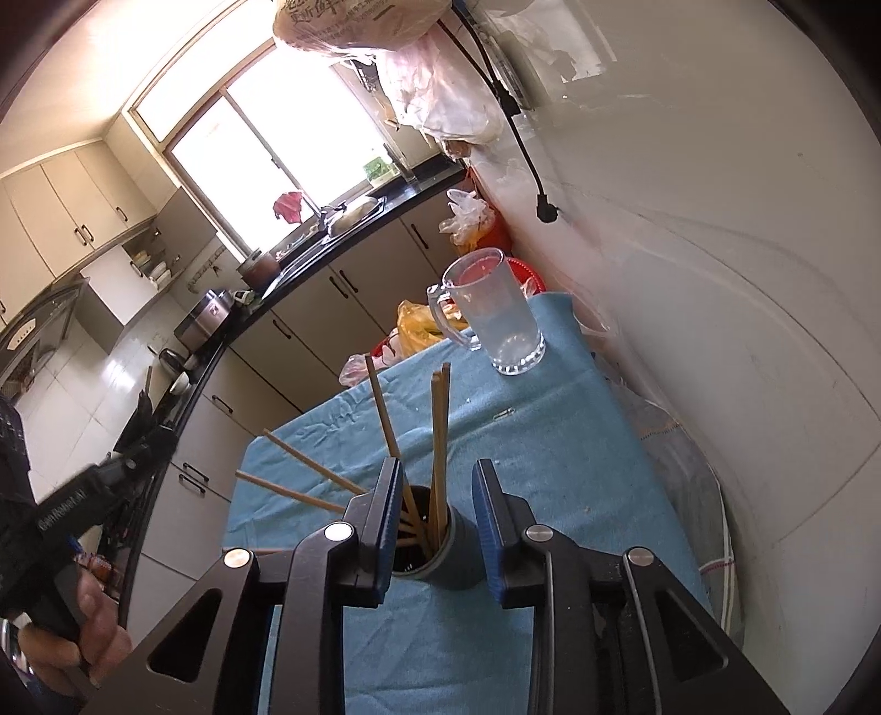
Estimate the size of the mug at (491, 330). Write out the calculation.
True size ≈ 16.6 cm
Opposite edges: (456, 261), (513, 374)
Apparent size = √((513 − 456)² + (374 − 261)²) = 127 px
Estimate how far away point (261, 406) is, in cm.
159.3
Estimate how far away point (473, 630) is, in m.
0.250
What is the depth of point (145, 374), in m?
1.401
